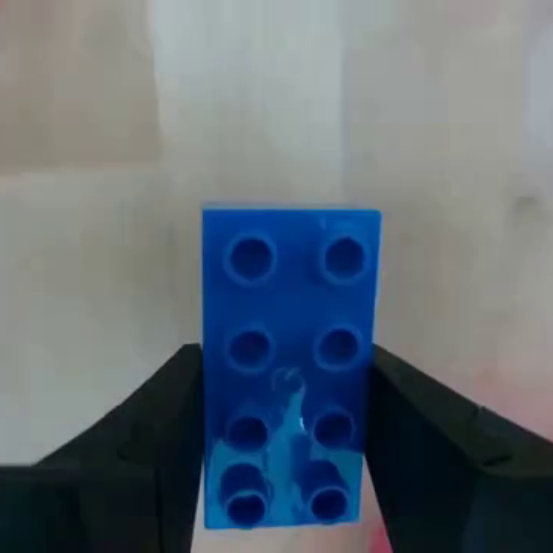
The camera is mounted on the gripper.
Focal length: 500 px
Check whether the width of the blue studded plastic brick is under 2 centimetres. (yes/no) No
Say the depth of the blue studded plastic brick. Answer in a sentence. The depth of the blue studded plastic brick is 8.7 centimetres.
